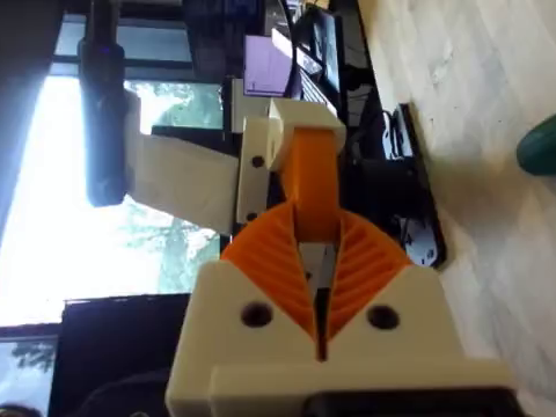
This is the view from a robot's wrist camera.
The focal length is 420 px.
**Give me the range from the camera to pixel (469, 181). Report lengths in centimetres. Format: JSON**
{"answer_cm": 34.8}

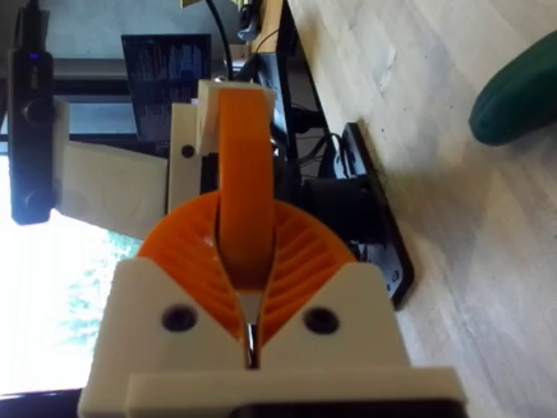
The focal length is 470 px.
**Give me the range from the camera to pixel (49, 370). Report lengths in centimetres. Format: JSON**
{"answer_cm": 211.9}

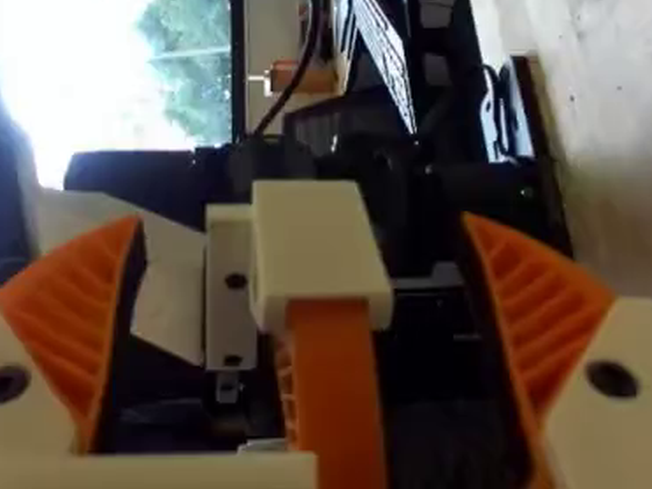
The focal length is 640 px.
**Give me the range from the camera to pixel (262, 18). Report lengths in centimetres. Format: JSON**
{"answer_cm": 241.5}

